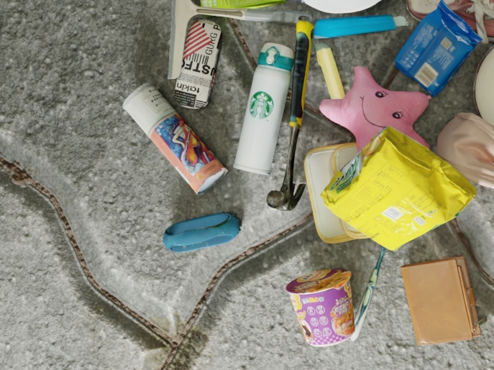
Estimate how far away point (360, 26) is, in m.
1.14
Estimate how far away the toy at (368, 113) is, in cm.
109.4
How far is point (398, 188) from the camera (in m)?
0.94
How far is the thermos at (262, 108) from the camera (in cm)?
114.5
